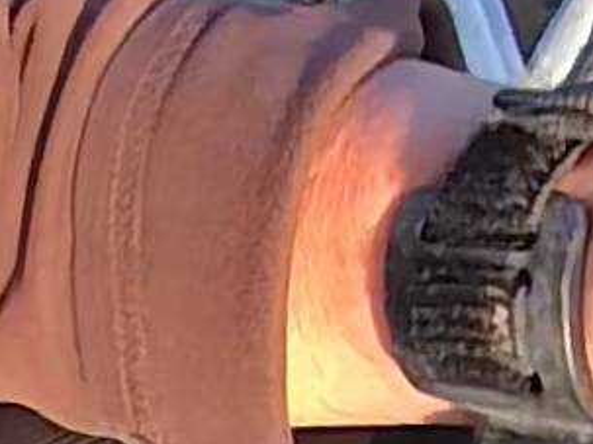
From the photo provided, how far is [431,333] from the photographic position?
0.198m

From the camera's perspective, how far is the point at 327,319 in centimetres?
22.5

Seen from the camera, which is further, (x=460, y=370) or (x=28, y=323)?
(x=28, y=323)

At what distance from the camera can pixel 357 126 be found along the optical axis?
22.0 centimetres

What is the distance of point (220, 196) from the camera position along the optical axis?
228 millimetres

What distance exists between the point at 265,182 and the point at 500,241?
46 mm

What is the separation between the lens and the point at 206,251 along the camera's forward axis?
23.2 cm

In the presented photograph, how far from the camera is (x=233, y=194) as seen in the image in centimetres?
22.6

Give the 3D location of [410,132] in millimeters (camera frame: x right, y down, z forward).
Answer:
(19, -15, 216)

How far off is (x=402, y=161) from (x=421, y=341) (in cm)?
3.2

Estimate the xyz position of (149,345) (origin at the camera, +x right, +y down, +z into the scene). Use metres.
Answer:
(-0.029, 0.024, 0.246)

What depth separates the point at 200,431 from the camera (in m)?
0.245

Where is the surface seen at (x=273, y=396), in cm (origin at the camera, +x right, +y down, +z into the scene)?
(-0.4, 3.1, 23.1)

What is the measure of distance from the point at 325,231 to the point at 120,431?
0.241ft

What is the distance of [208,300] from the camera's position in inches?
9.22

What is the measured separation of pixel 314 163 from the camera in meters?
0.220

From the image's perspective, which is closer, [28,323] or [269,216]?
[269,216]

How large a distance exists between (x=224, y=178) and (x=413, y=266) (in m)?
0.043

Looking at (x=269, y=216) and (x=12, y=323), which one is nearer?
(x=269, y=216)

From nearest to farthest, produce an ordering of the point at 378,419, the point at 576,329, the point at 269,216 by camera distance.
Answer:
the point at 576,329 → the point at 269,216 → the point at 378,419

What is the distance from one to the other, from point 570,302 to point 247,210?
62mm

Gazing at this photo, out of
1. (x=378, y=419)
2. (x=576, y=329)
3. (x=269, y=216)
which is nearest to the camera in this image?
(x=576, y=329)
